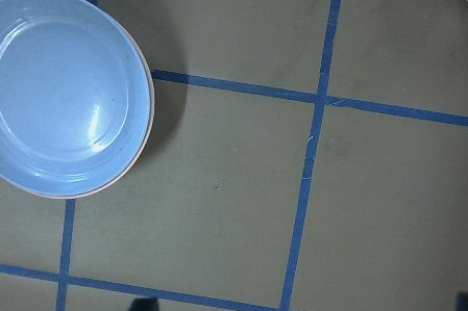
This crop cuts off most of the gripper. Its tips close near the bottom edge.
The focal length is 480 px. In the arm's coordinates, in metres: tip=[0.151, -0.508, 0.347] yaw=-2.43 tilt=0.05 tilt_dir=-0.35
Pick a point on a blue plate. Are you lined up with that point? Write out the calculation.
Blue plate: pixel (52, 85)
Where the gripper would land: (290, 164)
Gap right in the image ≈ -0.243 m
Gap up in the image ≈ 0.089 m
Image right, in the arm's axes = (cos(yaw), sin(yaw)) = (cos(-2.43), sin(-2.43)) = (-0.757, -0.653)
Image up, in the arm's axes = (-sin(yaw), cos(yaw)) = (0.653, -0.757)
Move = gap right × image right + gap up × image up = -0.243 × (-0.757, -0.653) + 0.089 × (0.653, -0.757) = (0.242, 0.091) m
Goal = tip + move = (0.151, -0.508) + (0.242, 0.091) = (0.393, -0.417) m
Distance to move = √(0.242² + 0.091²) = 0.259 m
Lined up (within 0.02 m)? 0.259 ≥ 0.02, so no
